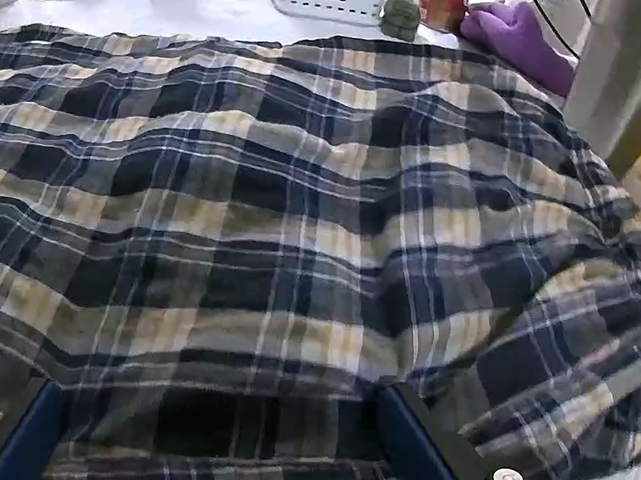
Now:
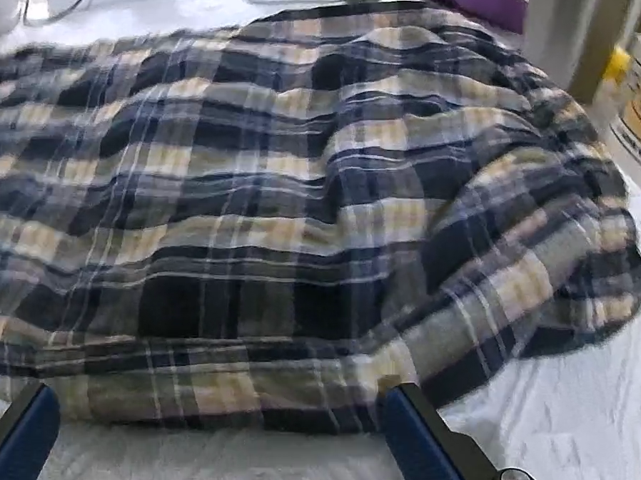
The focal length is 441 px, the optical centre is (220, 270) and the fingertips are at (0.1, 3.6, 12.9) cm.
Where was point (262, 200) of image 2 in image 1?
[313, 292]
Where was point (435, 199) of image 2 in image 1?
[502, 308]
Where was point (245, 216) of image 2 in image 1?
[293, 312]
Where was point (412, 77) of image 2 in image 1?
[482, 150]
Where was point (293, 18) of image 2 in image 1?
[344, 47]
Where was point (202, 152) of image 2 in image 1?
[240, 209]
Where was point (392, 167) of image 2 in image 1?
[461, 270]
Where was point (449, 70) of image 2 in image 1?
[521, 150]
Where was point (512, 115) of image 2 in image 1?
[580, 216]
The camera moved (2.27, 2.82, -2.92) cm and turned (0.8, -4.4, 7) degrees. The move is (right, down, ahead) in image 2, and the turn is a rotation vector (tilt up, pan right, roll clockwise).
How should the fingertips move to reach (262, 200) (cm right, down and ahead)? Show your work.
Match in image 1: (313, 292)
Lens distortion: small
Without the rotation = (313, 292) rotated by (-0.8, 4.4, -7) degrees = (351, 285)
Disparity in x = 351 - 262 = 89 px
Pixels from centre = 351 - 220 = 131 px
Depth = (focal length * move right - pixels from centre * move ahead) / disparity = (441 * 2.27 - 131 * (-2.92)) / 89 = (1001.07 - (-382.52)) / 89 = 1383.59 / 89 = 15.5 cm
Right of the camera = (x - centre x) * depth / focal length = (262 - 220) * 15.5 / 441 = 1.5 cm
Down from the camera = (y - centre y) * depth / focal length = (200 - 270) * 15.5 / 441 = -2.5 cm
Offset = (right, down, depth) - fingertips = (1.5, -2.5, 15.5) - (0.1, 3.6, 12.9) = (1.4, -6.1, 2.6) cm
Between the fingers? no
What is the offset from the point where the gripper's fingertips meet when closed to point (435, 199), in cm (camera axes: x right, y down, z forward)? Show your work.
Match in image 1: (502, 308)
Lens distortion: too large to triangulate
Estimated depth ~ 13.6 cm
Right of the camera ~ 7.3 cm
Down from the camera ~ -2.4 cm
Offset = (right, down, depth) - fingertips = (7.3, -2.4, 13.6) - (0.1, 3.6, 12.9) = (7.2, -6.0, 0.7) cm
Between the fingers? no
